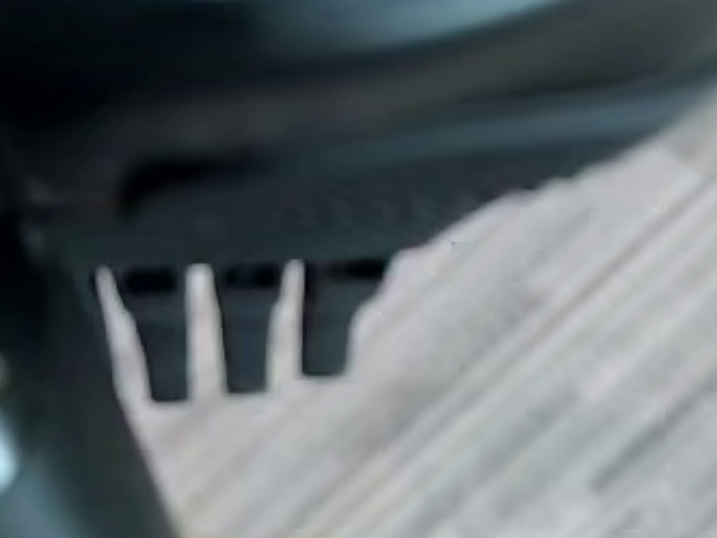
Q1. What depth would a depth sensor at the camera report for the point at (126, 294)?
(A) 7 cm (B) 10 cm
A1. B

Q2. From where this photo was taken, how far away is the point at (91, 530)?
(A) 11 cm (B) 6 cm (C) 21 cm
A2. B

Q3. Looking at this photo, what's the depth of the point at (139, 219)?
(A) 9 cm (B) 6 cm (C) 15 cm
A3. B

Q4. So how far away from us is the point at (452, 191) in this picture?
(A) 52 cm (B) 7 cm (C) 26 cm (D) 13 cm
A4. B

